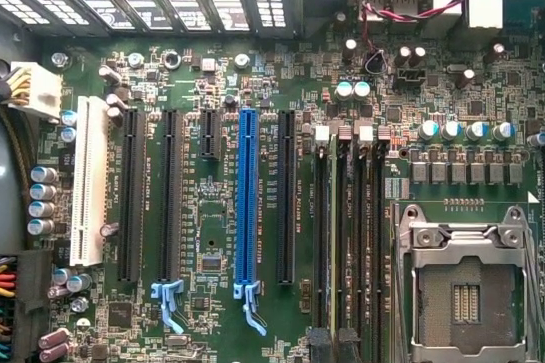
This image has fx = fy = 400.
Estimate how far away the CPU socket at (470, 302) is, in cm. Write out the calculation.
Physical span: about 7.1 cm
Edges: (406, 304), (537, 301)
Apparent span = sqrt((537 - 406)^2 + (304 - 301)^2) = 131 px
Distance = focal length * physical span / apparent span = 400 * 7.1 / 131 = 21.7 cm
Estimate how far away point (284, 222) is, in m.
0.203
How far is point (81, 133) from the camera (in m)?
0.199
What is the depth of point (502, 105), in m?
0.217
